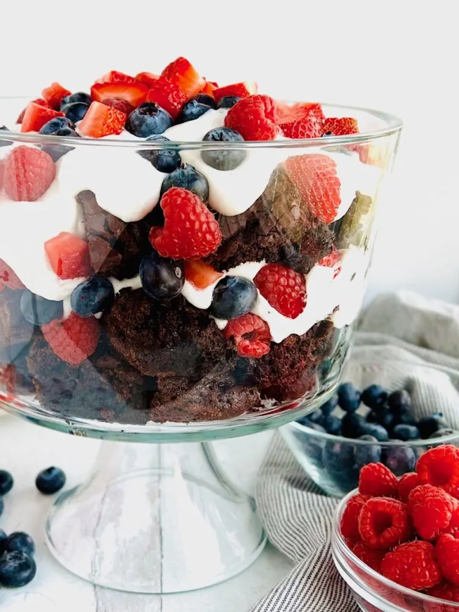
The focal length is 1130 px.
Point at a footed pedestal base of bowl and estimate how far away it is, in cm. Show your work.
Pixel: (156, 520)
Edge pixels: (48, 520), (259, 520)
Span in pixels = 259 - 48 = 211 px
Physical span ≈ 9.6 cm
Distance from the camera = focal length · physical span / span in pixels = 1130 · 9.6 / 211 = 51.4 cm
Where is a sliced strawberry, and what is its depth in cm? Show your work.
Pixel: (69, 256)
Edge pixels: (54, 236), (84, 275)
Span in pixels = √((84 - 54)² + (275 - 236)²) = 49 px
Physical span ≈ 1.8 cm
Distance from the camera = focal length · physical span / span in pixels = 1130 · 1.8 / 49 = 41.5 cm
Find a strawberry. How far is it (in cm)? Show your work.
Pixel: (316, 183)
Edge pixels: (301, 155), (334, 219)
Span in pixels = √((334 - 301)² + (219 - 155)²) = 72 px
Physical span ≈ 2.6 cm
Distance from the camera = focal length · physical span / span in pixels = 1130 · 2.6 / 72 = 40.8 cm
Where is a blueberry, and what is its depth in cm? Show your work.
Pixel: (161, 277)
Edge pixels: (143, 257), (177, 295)
Span in pixels = √((177 - 143)² + (295 - 257)²) = 51 px
Physical span ≈ 1.8 cm
Distance from the camera = focal length · physical span / span in pixels = 1130 · 1.8 / 51 = 39.9 cm
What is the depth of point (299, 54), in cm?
70.0
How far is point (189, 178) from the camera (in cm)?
39.4
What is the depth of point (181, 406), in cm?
43.4
